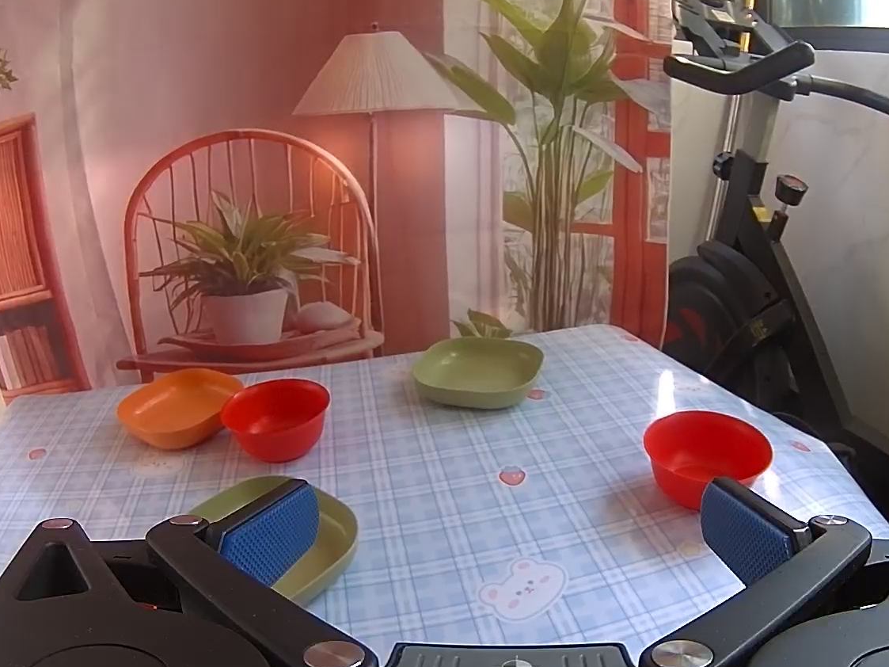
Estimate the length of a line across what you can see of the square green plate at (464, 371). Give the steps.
Physical size ~ 14.9 cm
Edge pixels: (412, 369), (536, 376)
Apparent size = sqrt((536 - 412)**2 + (376 - 369)**2) = 124 px
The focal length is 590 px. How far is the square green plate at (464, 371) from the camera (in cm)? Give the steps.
Depth = focal length * physical size / apparent size = 590 * 14.9 / 124 = 70.9 cm
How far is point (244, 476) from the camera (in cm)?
54.1
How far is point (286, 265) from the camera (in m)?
0.873
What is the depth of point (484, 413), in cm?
66.2
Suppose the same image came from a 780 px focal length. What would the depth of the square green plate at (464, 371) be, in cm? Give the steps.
Depth = focal length * physical size / apparent size = 780 * 14.9 / 124 = 93.7 cm
